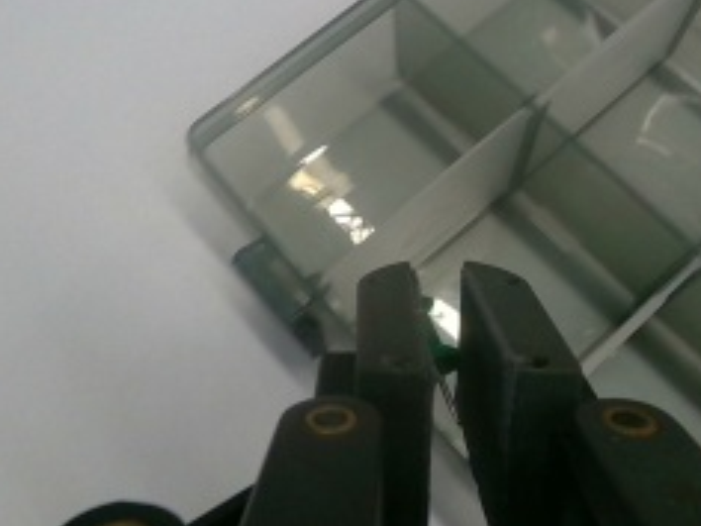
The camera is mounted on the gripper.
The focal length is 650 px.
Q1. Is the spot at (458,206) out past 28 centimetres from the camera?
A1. No

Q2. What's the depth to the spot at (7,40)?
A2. Roughly 22 centimetres

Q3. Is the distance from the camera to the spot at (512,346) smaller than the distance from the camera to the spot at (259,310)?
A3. Yes

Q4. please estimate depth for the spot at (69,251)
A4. Roughly 19 centimetres

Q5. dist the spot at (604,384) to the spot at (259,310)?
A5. Roughly 9 centimetres

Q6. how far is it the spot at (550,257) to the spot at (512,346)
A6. Roughly 10 centimetres

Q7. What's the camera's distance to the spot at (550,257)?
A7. Roughly 17 centimetres

